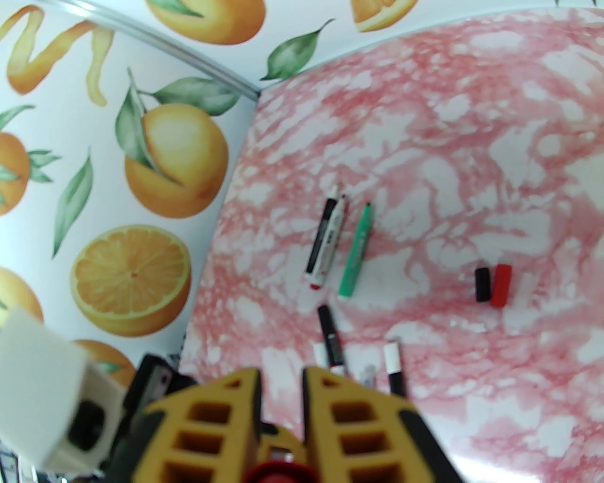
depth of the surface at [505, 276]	220 millimeters
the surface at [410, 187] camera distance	344 millimeters
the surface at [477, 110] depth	292 millimeters
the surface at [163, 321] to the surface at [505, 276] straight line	715 millimeters
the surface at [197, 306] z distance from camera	650 millimeters
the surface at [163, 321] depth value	708 millimeters
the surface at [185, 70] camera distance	690 millimeters
